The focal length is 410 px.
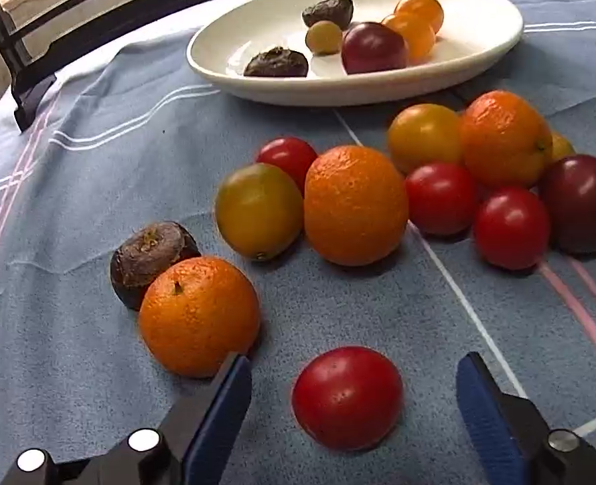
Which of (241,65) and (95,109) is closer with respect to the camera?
(241,65)

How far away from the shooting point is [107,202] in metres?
0.23

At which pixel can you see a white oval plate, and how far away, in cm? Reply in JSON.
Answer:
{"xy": [359, 92], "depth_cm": 20.3}

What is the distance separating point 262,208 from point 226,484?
0.326 ft

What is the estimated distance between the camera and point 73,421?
0.14 meters

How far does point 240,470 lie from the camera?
4.56 inches

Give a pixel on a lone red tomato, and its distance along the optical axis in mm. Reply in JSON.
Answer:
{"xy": [347, 397], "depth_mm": 101}

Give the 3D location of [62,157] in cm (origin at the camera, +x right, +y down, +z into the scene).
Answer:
(-18.8, -6.7, 27.9)

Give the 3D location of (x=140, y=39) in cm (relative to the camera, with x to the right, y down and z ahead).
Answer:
(-21.2, -26.2, 45.8)

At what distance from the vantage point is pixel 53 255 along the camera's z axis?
0.680ft

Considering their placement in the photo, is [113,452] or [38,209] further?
[38,209]

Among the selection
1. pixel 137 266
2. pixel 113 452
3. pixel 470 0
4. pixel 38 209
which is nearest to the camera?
pixel 113 452

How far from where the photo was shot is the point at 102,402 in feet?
0.47

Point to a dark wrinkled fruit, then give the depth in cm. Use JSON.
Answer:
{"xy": [147, 258], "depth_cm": 16.1}

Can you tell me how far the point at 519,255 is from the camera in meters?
0.13

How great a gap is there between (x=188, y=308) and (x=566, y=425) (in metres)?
0.13

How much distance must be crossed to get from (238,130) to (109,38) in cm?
32.8

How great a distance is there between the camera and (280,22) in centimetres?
34.4

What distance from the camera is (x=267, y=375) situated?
0.14 metres
